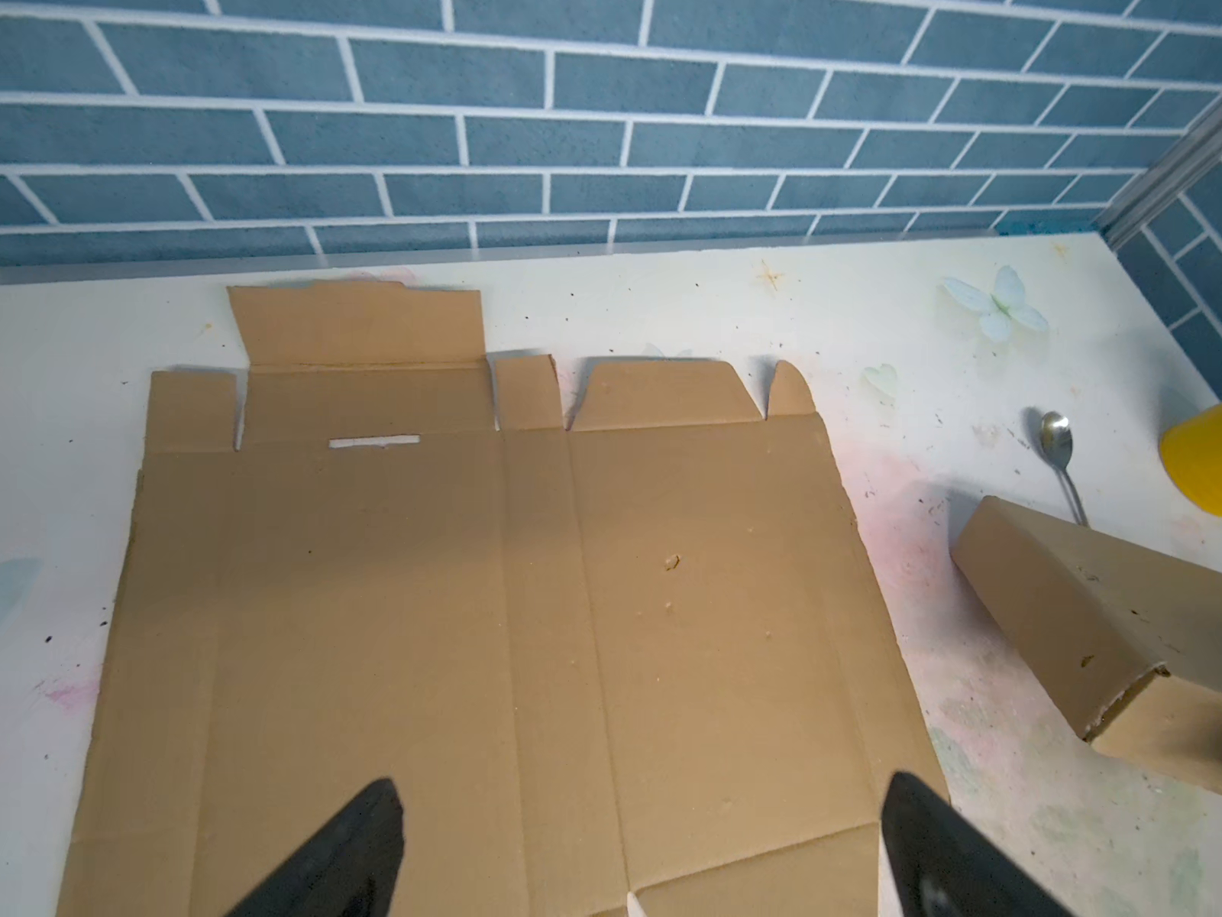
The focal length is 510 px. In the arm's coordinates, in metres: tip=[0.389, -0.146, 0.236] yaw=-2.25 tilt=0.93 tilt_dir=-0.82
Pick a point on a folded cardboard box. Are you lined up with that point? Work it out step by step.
Folded cardboard box: pixel (1099, 604)
Going straight down, the gripper lands at: (555, 779)
Offset right in the picture ≈ 0.276 m
Offset up in the picture ≈ 0.077 m
Picture right, in the arm's axes = (cos(yaw), sin(yaw)) = (cos(-2.25), sin(-2.25)) = (-0.628, -0.778)
Picture up, in the arm's axes = (-sin(yaw), cos(yaw)) = (0.778, -0.628)
Move = offset right · picture right + offset up · picture up = 0.276 · (-0.628, -0.778) + 0.077 · (0.778, -0.628) = (-0.113, -0.263) m
Target = tip + move = (0.389, -0.146) + (-0.113, -0.263) = (0.276, -0.409) m
Length of the move = √((-0.113)² + (-0.263)²) = 0.286 m
Lined up (within 0.02 m)? 0.286 ≥ 0.02, so no
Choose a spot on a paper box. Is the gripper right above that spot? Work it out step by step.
Paper box: pixel (544, 594)
Going straight down, the gripper lands at: (555, 779)
Offset right in the picture ≈ -0.014 m
Offset up in the picture ≈ 0.098 m
Picture right, in the arm's axes = (cos(yaw), sin(yaw)) = (cos(-2.25), sin(-2.25)) = (-0.628, -0.778)
Picture up, in the arm's axes = (-sin(yaw), cos(yaw)) = (0.778, -0.628)
Move = offset right · picture right + offset up · picture up = -0.014 · (-0.628, -0.778) + 0.098 · (0.778, -0.628) = (0.085, -0.051) m
Target = tip + move = (0.389, -0.146) + (0.085, -0.051) = (0.474, -0.197) m
Length of the move = √(0.085² + (-0.051)²) = 0.099 m
Lined up (within 0.02 m)? 0.099 ≥ 0.02, so no
